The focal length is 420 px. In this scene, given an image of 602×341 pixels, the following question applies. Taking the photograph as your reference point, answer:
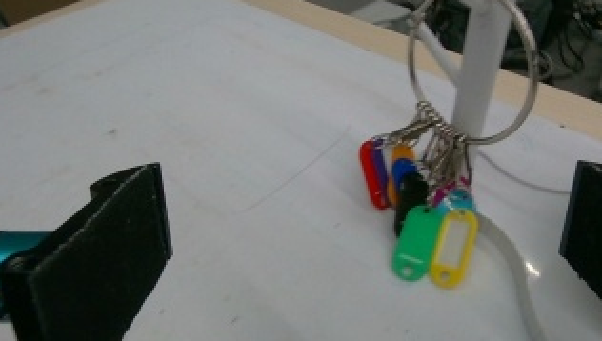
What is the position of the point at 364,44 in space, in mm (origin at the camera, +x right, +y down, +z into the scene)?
(75, -147, 477)

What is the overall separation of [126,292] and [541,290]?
216mm

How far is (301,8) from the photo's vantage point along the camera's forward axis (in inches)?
22.11

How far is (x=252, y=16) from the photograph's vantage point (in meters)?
0.522

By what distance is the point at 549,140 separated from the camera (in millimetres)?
312

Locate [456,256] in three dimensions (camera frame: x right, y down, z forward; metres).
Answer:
(0.090, 0.050, 0.237)

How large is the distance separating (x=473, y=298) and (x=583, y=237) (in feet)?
0.538

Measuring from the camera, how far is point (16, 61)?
1.616 ft

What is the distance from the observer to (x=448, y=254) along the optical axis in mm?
238

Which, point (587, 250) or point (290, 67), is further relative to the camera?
point (290, 67)

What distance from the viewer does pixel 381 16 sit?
5.439ft

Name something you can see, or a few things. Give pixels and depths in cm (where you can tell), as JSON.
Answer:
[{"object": "key ring", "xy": [473, 67]}, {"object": "little white stand", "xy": [488, 27], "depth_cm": 19.7}]

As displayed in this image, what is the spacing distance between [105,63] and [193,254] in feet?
0.980

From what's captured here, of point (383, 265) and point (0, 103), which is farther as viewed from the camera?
point (0, 103)

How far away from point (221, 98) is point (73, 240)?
35.0 cm

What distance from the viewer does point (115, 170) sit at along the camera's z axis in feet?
1.102

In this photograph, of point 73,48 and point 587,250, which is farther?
point 73,48

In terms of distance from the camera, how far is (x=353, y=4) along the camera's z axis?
2095mm
